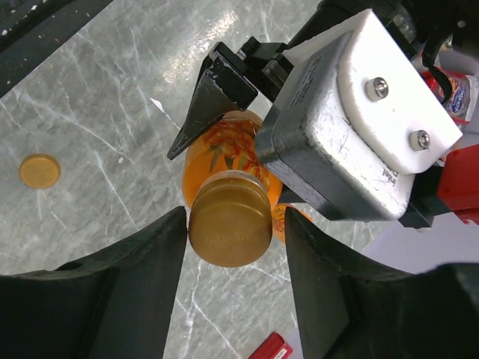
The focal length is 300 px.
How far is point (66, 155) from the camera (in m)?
0.355
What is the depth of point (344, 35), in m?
0.078
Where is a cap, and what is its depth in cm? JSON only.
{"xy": [230, 231], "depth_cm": 13.3}
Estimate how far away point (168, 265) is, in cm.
11.6
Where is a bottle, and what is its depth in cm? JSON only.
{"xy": [232, 194], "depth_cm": 13.2}
